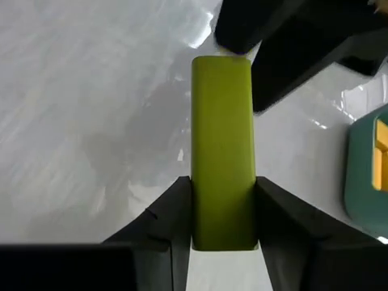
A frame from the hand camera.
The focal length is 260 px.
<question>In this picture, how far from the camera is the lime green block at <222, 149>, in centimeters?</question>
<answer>9.8 cm.</answer>
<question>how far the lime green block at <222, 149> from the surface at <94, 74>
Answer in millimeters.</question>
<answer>149 mm.</answer>
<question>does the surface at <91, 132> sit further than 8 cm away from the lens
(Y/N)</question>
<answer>Y.</answer>
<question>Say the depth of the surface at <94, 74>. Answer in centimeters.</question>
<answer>20.4 cm.</answer>
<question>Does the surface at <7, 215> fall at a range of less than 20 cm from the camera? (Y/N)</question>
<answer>Y.</answer>
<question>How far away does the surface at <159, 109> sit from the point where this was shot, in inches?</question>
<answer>8.7 in.</answer>
